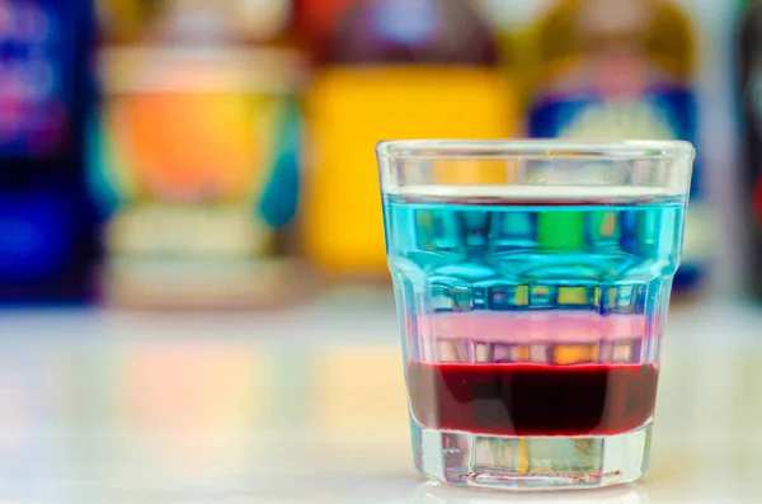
The estimated depth of the dark red liquid layer @ (532, 397) from the camera is 12.7 inches.
Measured in 3D, the distance from the spot at pixel (494, 278) to the glass rim @ (536, 149) is 1.0 inches.
Along the camera's viewing axis, the glass rim is 12.8 inches out.
Looking through the camera, the spot at pixel (598, 246) is about 12.8 inches away.
In this image, the depth of the shot glass is roughly 12.9 inches.
